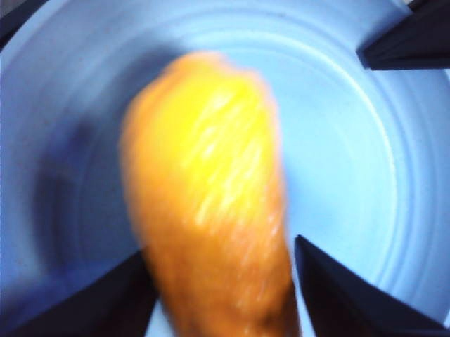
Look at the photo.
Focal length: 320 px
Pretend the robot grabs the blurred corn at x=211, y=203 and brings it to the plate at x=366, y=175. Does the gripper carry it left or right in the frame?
Right.
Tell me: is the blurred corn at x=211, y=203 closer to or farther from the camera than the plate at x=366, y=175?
Closer.
